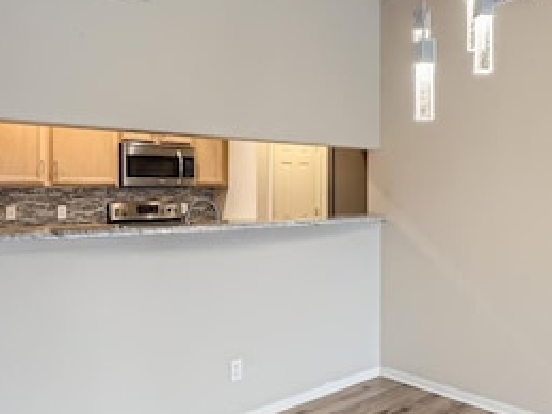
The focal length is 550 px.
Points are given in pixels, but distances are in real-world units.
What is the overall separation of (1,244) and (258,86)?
1.66 meters

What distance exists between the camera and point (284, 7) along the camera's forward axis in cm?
349

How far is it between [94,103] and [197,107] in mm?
572

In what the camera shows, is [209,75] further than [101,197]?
No

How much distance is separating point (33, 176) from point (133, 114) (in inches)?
84.5

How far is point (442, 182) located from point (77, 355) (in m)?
2.44

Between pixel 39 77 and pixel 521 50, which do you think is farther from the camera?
pixel 521 50

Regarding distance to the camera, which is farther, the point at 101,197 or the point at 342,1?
the point at 101,197

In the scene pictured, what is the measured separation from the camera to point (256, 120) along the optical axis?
3373 millimetres

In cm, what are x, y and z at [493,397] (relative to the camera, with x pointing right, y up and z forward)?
(141, -121, 346)

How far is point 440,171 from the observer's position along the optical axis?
370 cm

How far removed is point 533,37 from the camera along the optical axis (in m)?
3.12

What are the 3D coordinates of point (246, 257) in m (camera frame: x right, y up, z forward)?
(-0.16, -0.30, 3.38)

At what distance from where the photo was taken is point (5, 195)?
4758mm

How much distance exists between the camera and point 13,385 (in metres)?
2.57

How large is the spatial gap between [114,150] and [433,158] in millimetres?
2716

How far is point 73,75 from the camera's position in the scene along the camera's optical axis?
2.65m

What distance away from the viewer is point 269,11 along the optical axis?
3411 mm

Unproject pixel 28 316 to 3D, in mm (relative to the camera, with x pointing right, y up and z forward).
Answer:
(-1082, -482, 2596)

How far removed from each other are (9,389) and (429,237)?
2626 mm

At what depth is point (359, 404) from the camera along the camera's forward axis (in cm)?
364

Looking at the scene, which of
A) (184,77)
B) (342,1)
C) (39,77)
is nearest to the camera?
(39,77)

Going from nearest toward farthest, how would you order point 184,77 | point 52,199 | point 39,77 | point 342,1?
point 39,77 < point 184,77 < point 342,1 < point 52,199
